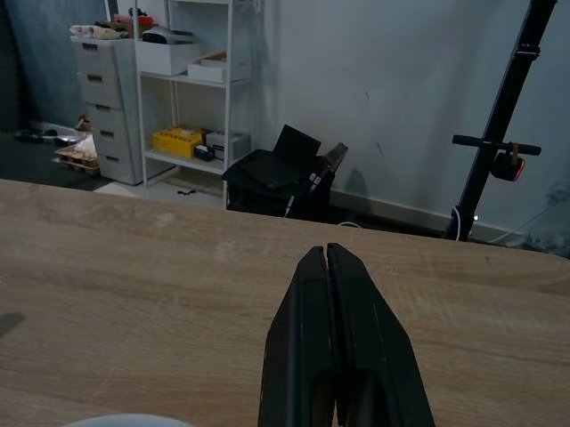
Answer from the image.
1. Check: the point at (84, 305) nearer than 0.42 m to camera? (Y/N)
Y
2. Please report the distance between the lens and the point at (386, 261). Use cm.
It's 37.1 cm away.
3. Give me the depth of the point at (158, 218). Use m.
The point at (158, 218) sits about 0.412 m away.
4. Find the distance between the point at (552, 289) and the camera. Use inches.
I'd estimate 13.9 in.
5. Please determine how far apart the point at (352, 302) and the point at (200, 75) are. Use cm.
I'd say 155.1 cm.
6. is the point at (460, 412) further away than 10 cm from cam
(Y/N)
Y
